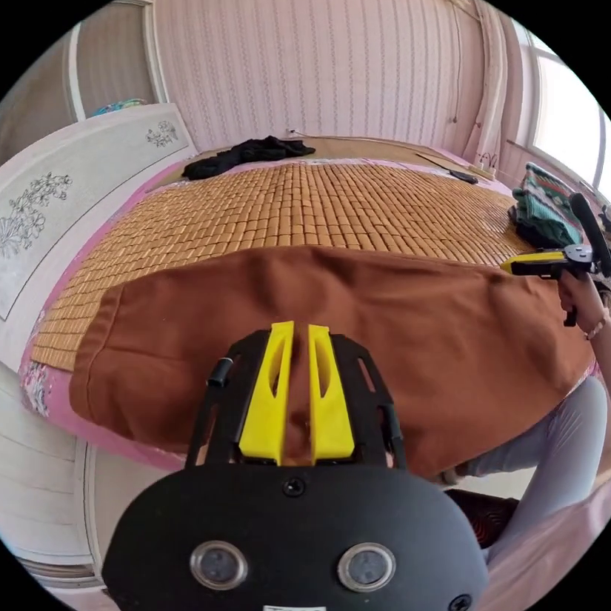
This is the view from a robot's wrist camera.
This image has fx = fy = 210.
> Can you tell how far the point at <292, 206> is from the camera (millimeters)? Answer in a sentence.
The depth of the point at <292, 206> is 500 mm.
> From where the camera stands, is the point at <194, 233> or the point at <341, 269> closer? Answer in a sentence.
Measured from the camera, the closer of the point at <194, 233> and the point at <341, 269> is the point at <341, 269>.
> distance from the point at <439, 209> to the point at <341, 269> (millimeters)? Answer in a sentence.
The straight-line distance between the point at <439, 209> and the point at <341, 269> is 486 mm.
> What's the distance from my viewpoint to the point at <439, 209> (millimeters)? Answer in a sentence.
The range from the camera to the point at <439, 209> is 517 mm.
